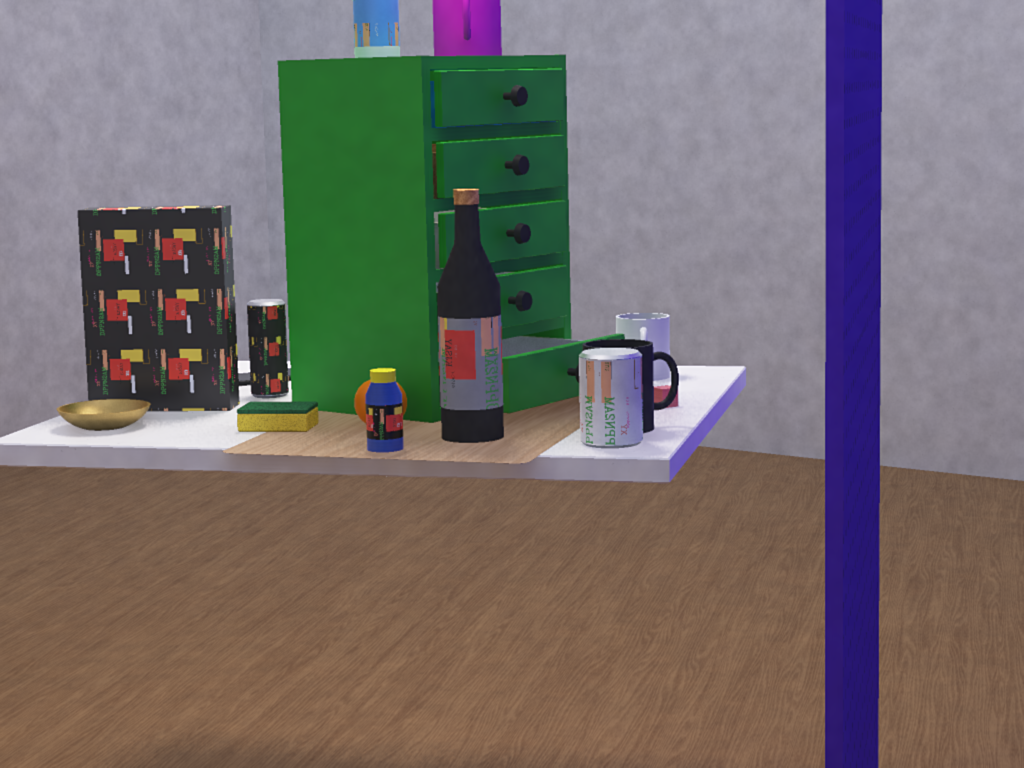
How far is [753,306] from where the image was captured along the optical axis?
5.575 metres

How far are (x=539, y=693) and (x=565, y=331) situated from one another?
978 millimetres

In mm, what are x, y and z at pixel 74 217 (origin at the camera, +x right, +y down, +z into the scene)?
(-1340, -510, 5996)

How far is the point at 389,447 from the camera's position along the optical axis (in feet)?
7.550

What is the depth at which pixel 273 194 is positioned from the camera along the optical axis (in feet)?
21.785

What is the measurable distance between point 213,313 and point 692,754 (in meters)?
1.109

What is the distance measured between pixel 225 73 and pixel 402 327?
415.5 centimetres

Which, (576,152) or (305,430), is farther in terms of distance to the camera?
(576,152)

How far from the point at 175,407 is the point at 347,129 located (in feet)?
1.470

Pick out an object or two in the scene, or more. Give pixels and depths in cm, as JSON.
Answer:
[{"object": "can", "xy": [611, 398], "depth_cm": 228.0}, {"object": "box", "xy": [160, 306], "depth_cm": 261.0}]

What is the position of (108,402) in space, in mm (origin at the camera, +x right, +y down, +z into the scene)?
(-530, 24, 2572)

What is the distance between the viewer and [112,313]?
2618mm

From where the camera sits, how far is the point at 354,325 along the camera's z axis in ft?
8.359

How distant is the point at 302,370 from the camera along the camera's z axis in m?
2.614

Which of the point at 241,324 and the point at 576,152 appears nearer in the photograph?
the point at 576,152

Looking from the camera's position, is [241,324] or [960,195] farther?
[241,324]

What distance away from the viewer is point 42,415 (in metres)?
5.953

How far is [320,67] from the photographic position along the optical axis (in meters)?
2.522
